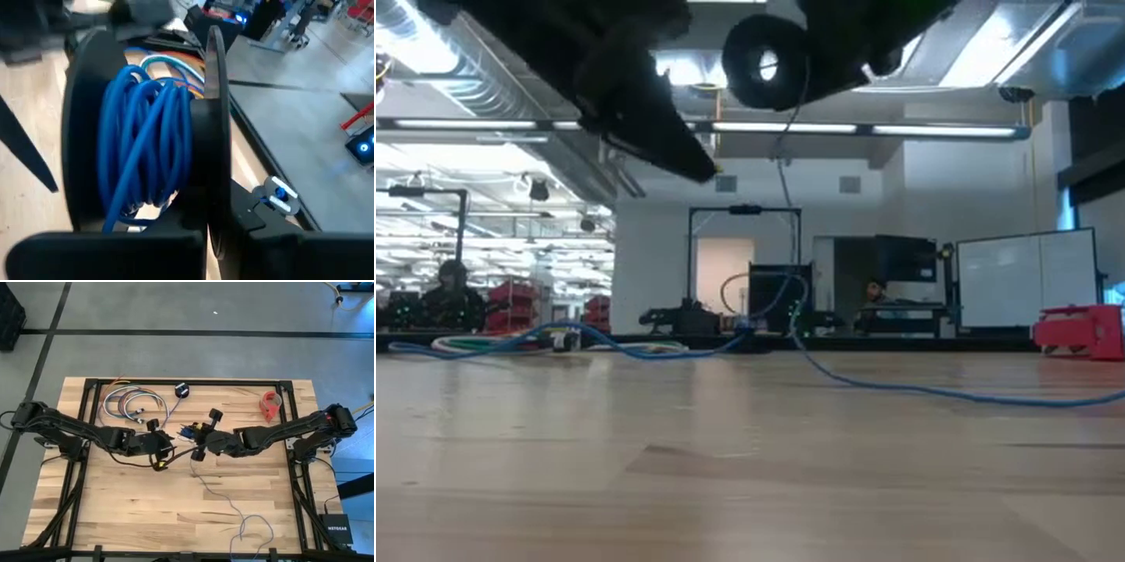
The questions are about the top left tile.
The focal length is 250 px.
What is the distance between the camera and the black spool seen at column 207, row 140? That's 0.3ft.
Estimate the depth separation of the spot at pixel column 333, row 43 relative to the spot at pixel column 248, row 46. 5.7ft more distance.
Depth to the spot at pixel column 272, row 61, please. 9.9ft.
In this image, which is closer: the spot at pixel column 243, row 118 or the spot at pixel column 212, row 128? The spot at pixel column 212, row 128.
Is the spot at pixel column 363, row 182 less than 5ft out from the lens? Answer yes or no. no
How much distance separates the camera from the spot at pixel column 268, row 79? I'd estimate 8.7ft.
